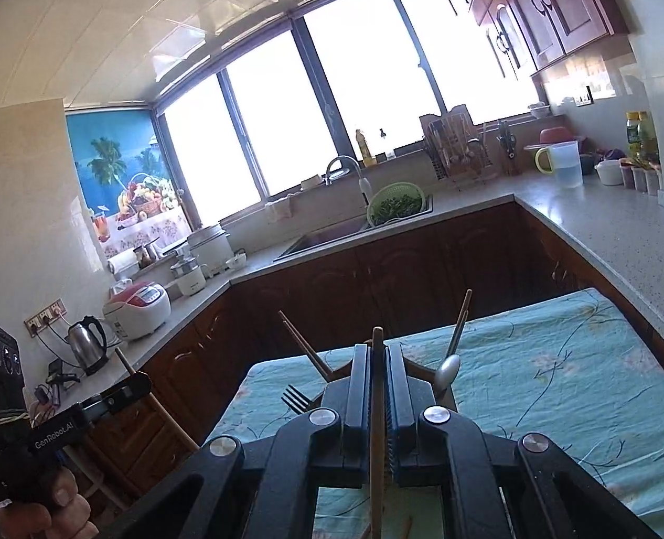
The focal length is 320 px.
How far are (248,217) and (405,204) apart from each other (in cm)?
106.6

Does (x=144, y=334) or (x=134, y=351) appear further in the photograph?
(x=144, y=334)

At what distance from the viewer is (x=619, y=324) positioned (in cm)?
34.9

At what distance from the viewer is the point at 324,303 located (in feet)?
4.945

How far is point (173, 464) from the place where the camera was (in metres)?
0.973

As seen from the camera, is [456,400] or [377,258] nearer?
[456,400]

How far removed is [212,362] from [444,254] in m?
1.119

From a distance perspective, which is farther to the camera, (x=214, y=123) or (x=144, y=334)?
(x=214, y=123)

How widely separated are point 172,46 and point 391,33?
4.472 feet

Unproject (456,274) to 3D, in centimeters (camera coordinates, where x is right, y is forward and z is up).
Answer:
(51.9, 128.2, -2.1)

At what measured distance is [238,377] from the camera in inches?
58.04

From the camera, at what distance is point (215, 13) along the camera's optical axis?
1339mm

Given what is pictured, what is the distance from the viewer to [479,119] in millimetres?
1582

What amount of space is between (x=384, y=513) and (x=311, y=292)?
1.238 meters

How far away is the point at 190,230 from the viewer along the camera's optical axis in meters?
2.319

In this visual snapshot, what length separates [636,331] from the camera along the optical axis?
13.32 inches

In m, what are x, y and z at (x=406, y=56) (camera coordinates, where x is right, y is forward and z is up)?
(0.399, 1.578, 1.264)
